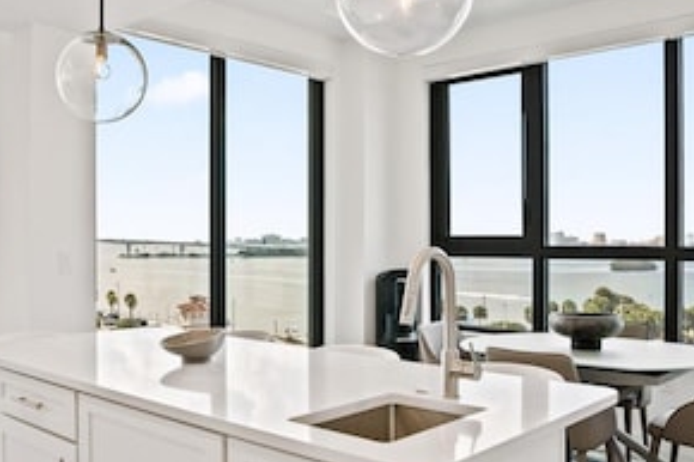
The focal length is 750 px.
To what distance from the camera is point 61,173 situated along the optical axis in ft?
13.3

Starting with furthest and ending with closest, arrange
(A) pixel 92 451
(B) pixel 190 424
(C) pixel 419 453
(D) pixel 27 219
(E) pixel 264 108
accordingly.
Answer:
(E) pixel 264 108
(D) pixel 27 219
(A) pixel 92 451
(B) pixel 190 424
(C) pixel 419 453

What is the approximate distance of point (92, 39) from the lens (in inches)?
117

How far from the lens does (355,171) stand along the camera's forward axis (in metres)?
5.81

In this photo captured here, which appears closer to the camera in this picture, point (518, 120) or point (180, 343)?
point (180, 343)

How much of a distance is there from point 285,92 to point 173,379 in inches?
148

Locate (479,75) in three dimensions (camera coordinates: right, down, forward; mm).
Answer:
(981, -1167, 5773)

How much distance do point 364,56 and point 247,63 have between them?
101cm

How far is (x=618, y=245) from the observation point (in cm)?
512

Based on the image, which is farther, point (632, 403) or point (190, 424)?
point (632, 403)

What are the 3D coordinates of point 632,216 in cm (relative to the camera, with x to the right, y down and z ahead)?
(185, -9, 507)

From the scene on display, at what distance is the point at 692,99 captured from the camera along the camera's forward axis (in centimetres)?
488

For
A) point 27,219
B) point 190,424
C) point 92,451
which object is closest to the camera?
point 190,424

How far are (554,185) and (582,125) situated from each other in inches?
17.7

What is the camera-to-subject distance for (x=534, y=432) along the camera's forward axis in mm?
1674

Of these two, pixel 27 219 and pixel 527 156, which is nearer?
pixel 27 219

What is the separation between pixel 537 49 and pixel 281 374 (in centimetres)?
376

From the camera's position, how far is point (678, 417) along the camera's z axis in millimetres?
3622

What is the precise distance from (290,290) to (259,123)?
1290 mm

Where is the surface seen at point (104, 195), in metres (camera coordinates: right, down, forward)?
(-1.48, -0.22, 4.44)

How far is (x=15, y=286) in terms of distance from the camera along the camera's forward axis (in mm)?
3986

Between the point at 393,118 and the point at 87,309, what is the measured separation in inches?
117

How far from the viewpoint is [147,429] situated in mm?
1916
